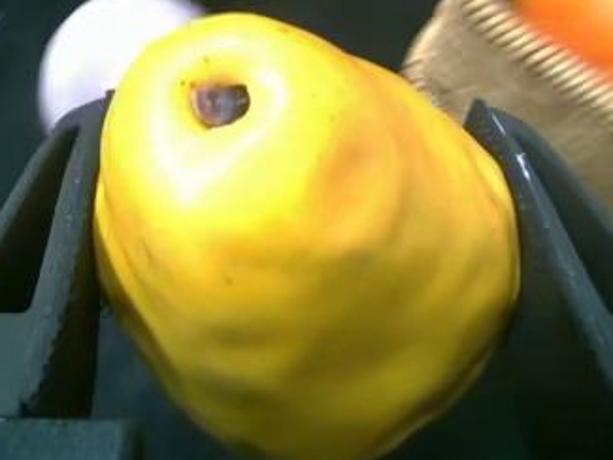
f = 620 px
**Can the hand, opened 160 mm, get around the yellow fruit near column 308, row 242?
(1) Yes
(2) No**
1

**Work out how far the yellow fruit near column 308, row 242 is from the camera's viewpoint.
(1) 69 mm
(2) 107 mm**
1

